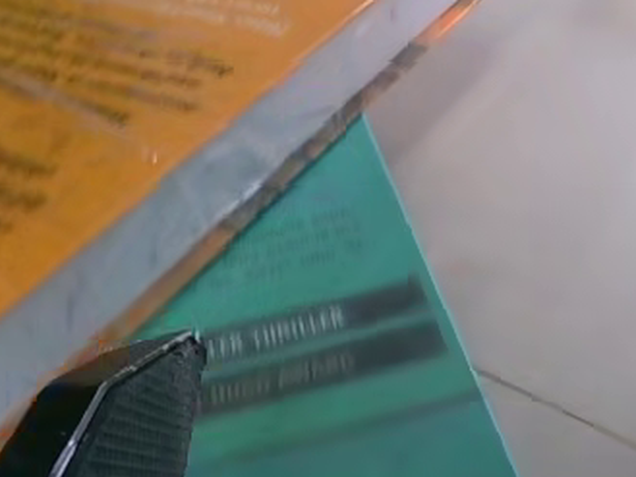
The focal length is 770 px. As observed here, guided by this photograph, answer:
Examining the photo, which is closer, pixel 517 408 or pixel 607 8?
pixel 517 408

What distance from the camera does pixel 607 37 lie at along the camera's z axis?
266mm

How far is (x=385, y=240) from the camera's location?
160mm

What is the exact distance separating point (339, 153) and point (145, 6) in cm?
7.7

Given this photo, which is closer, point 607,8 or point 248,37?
point 248,37

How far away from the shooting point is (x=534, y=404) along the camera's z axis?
0.498 ft

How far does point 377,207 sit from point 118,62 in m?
0.078

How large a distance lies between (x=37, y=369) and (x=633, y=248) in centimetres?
13.6

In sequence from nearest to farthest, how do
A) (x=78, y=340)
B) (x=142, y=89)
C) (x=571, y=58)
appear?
(x=78, y=340) < (x=142, y=89) < (x=571, y=58)

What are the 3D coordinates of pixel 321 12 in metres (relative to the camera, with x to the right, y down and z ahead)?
(0.001, -0.058, 0.200)

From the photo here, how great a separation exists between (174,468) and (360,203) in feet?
0.304

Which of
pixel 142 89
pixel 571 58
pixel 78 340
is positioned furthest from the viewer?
pixel 571 58

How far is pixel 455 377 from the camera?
0.418 feet

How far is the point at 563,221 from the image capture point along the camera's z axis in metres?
0.193

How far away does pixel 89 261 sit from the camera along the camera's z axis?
14.5 centimetres

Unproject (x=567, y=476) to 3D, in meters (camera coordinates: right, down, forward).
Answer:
(0.047, 0.045, 0.137)

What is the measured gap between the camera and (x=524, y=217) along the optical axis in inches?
7.77

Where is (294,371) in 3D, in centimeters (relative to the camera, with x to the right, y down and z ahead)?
(-0.4, 2.4, 13.6)

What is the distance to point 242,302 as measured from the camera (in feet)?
0.506

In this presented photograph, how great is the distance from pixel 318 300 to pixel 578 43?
0.558 feet

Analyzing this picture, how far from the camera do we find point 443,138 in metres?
0.233

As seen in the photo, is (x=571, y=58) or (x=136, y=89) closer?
(x=136, y=89)

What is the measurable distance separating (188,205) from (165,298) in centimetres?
2.0
